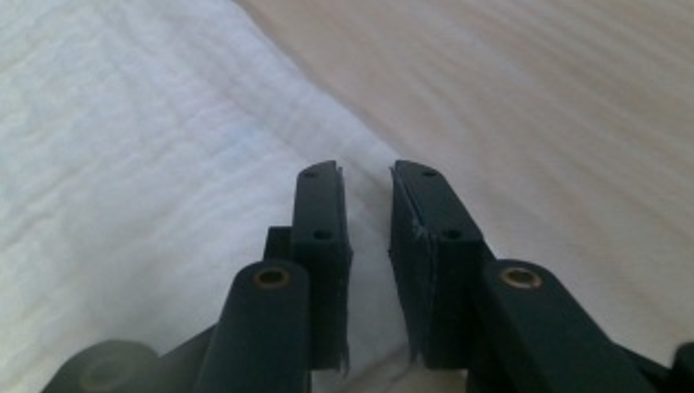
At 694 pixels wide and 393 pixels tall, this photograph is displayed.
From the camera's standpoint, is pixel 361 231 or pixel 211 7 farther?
pixel 211 7

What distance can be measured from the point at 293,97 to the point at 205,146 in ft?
0.09

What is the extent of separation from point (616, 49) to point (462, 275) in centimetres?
9.4

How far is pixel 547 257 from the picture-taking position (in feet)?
0.36

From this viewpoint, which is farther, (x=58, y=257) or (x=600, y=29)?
(x=600, y=29)

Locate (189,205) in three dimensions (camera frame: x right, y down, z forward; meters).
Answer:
(-0.035, 0.002, 0.104)

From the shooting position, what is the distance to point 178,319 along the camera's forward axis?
0.09m

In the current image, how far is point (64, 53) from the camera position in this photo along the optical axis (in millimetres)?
150

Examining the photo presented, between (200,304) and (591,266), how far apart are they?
8.3 cm

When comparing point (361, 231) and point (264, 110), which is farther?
point (264, 110)

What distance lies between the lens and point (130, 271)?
98 millimetres

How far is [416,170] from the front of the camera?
0.09m

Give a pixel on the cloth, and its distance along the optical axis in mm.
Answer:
[58, 130], 129 mm

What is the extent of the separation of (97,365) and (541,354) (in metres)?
0.05

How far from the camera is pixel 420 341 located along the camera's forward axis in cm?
8.0

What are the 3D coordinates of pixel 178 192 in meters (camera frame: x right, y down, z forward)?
(-0.038, -0.001, 0.107)

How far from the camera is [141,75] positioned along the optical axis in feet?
0.45

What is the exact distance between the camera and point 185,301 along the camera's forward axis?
0.306ft
